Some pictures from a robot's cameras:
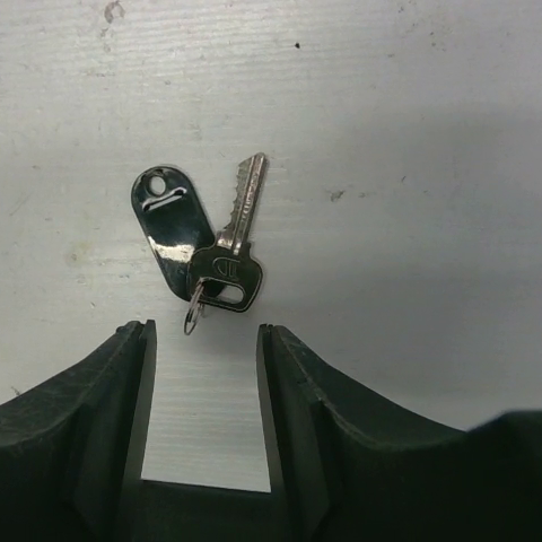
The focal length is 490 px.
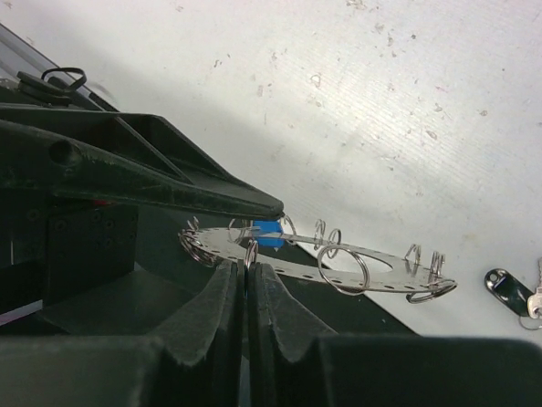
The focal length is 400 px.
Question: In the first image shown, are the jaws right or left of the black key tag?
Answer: right

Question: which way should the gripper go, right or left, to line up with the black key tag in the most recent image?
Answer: right

